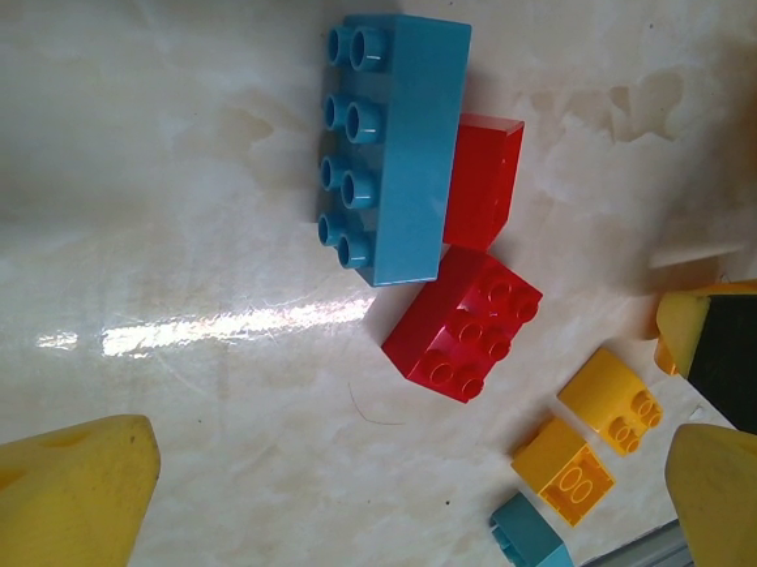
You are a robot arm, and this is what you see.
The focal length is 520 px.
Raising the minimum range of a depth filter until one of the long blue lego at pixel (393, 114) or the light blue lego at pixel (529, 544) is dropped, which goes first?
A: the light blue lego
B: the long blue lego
B
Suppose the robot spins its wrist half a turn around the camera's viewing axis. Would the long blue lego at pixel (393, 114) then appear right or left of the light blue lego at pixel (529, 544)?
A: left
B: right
B
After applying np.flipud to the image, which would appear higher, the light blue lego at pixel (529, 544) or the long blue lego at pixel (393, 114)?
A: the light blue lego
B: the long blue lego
A
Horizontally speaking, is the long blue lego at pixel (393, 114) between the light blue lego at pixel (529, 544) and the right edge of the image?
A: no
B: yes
A
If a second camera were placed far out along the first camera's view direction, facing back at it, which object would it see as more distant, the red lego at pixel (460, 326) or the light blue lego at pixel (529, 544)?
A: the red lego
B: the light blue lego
A
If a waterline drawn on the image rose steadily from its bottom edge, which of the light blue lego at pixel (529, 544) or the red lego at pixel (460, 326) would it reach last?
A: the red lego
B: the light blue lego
A
